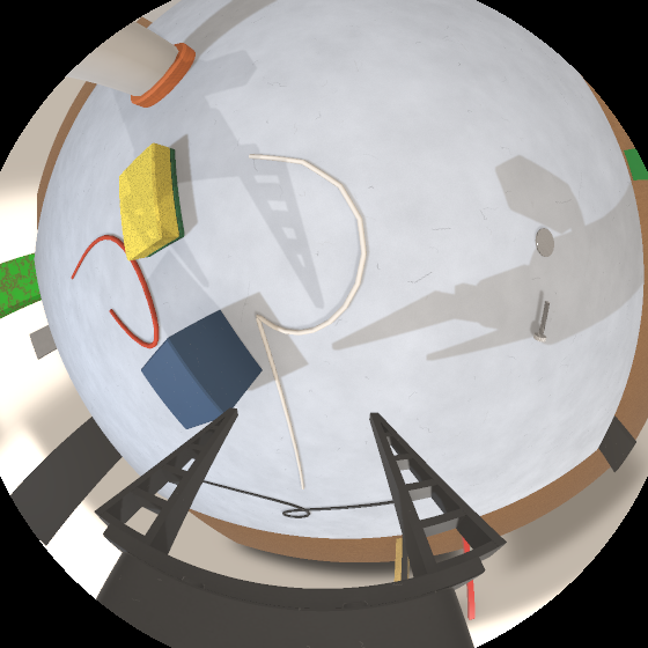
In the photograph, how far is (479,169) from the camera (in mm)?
97

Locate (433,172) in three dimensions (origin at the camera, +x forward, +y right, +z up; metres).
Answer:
(0.106, 0.069, 0.095)

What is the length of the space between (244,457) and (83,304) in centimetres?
37.9

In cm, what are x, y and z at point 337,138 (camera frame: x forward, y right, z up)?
(10.9, 0.9, 12.0)

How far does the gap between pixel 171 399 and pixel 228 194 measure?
15.6 cm

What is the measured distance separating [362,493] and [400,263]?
272 mm

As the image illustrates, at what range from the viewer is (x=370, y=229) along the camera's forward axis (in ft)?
0.418

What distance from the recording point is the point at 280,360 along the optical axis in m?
0.172

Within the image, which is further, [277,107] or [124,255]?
[124,255]

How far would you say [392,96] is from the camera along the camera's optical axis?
0.291 feet

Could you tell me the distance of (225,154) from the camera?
0.400 ft

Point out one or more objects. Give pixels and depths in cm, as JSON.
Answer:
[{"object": "bolt", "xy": [542, 324], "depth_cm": 11.4}, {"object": "sponge", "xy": [151, 203], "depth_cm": 11.5}, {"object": "block", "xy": [201, 370], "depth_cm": 12.4}, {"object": "coin", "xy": [544, 242], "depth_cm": 9.8}]

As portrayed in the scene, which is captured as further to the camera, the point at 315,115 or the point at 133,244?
the point at 133,244

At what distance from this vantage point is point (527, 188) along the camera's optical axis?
9.0cm

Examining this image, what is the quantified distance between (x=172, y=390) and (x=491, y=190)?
10.14 inches

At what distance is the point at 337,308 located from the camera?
5.86 inches

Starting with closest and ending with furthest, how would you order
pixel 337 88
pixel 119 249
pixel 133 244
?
pixel 337 88
pixel 133 244
pixel 119 249

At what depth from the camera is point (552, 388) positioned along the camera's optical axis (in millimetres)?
133
